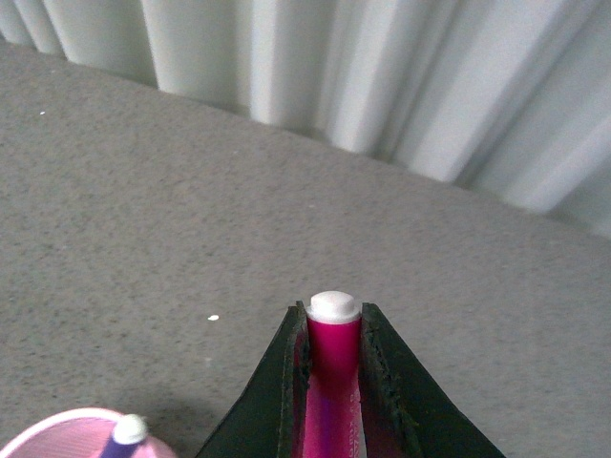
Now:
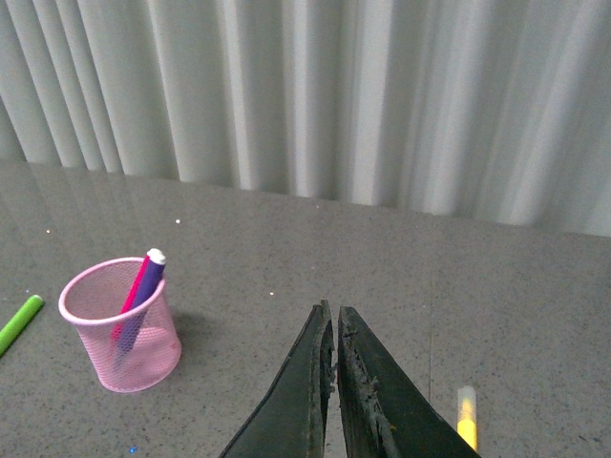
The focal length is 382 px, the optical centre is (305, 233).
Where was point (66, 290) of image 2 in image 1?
out of view
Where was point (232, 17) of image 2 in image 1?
out of view
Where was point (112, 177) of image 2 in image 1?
[48, 67]
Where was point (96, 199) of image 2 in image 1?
[25, 117]
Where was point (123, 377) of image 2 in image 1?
out of view
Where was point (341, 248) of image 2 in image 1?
[406, 275]
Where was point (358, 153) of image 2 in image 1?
[449, 110]
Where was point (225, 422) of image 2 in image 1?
out of view
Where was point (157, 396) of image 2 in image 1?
out of view
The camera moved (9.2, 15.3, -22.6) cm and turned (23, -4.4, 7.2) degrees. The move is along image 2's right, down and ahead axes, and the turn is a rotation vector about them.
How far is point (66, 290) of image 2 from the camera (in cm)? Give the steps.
Same point in image 1: out of view, so can't triangulate
Depth by eye ≈ 33.0 cm
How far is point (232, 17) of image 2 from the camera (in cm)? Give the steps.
Same point in image 1: out of view, so can't triangulate
Depth by eye ≈ 58.3 cm
